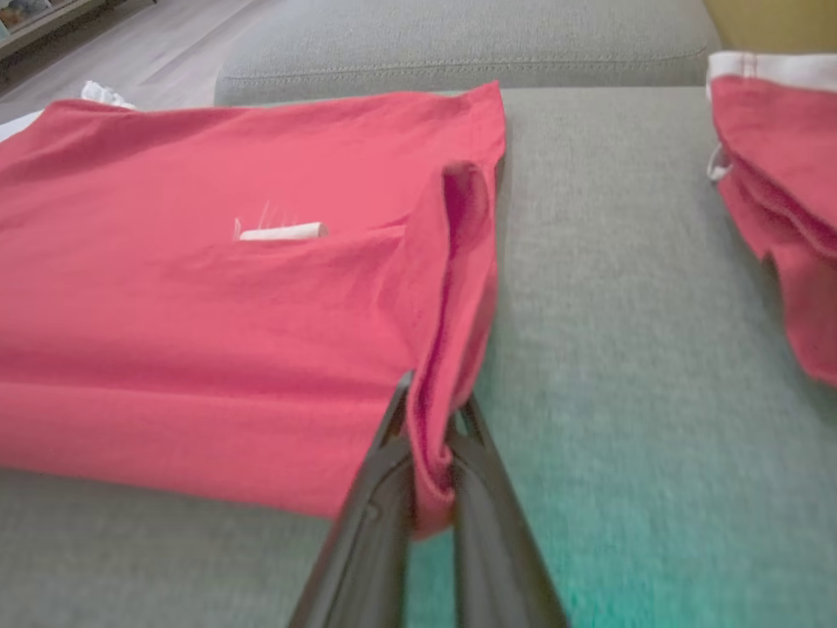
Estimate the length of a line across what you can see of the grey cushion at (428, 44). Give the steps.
True span ≈ 49.8 cm
Edge pixels: (230, 54), (715, 32)
Span in the image = √((715 - 230)² + (54 - 32)²) = 485 px
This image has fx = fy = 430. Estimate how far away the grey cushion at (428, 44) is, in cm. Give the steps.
Depth = focal length · true span / span in the image = 430 · 49.8 / 485 = 44.2 cm
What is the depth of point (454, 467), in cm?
7.7
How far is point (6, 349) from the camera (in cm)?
13.6
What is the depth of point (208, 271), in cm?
15.3
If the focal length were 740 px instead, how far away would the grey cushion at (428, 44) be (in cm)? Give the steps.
Depth = focal length · true span / span in the image = 740 · 49.8 / 485 = 76.0 cm
